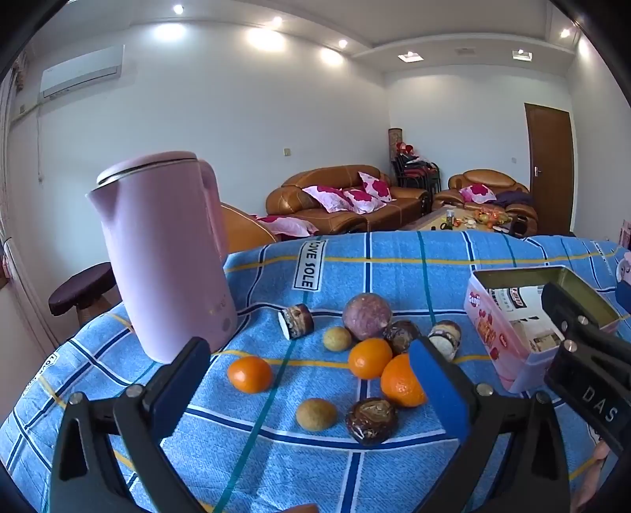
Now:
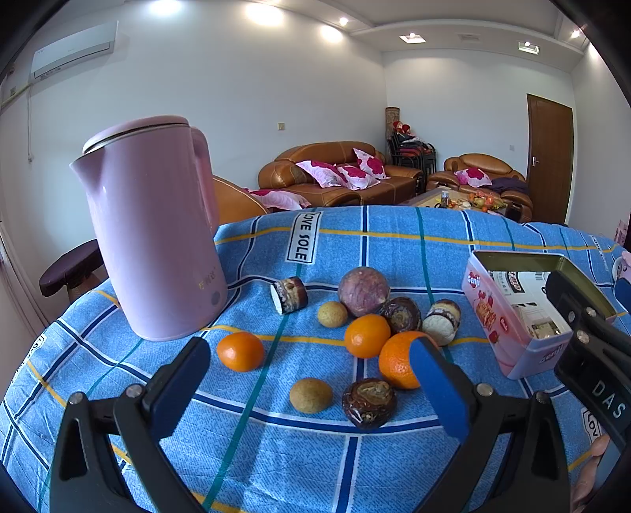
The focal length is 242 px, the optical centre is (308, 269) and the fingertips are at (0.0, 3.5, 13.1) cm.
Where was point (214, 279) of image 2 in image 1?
[224, 306]
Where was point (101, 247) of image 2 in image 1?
[116, 274]
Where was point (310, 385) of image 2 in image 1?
[316, 404]
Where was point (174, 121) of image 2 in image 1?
[183, 156]
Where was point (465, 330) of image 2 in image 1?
[467, 348]
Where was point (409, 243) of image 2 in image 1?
[412, 267]
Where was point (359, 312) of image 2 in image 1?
[363, 336]
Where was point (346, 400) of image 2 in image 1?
[349, 418]
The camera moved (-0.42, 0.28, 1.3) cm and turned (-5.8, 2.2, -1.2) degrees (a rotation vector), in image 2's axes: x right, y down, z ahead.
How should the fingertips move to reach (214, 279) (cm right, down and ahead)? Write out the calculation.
Same point in image 1: (224, 306)
Lens distortion: small
Without the rotation = (224, 306) rotated by (5.8, -2.2, 1.2) degrees = (214, 280)
Disparity in y = 280 - 279 = 1 px, too small to triangulate
Estimated depth ~ 24.6 cm
Right of the camera ~ -10.1 cm
Down from the camera ~ 1.0 cm
Offset = (right, down, depth) - fingertips = (-10.1, 1.0, 24.6) - (0.0, 3.5, 13.1) = (-10.1, -2.5, 11.5) cm
Between the fingers? no
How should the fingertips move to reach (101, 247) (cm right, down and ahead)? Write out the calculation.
Same point in image 1: (116, 274)
Lens distortion: too large to triangulate
Estimated depth ~ 16.9 cm
Right of the camera ~ -20.0 cm
Down from the camera ~ -2.2 cm
Offset = (right, down, depth) - fingertips = (-20.0, -2.2, 16.9) - (0.0, 3.5, 13.1) = (-20.0, -5.7, 3.8) cm
Between the fingers? no
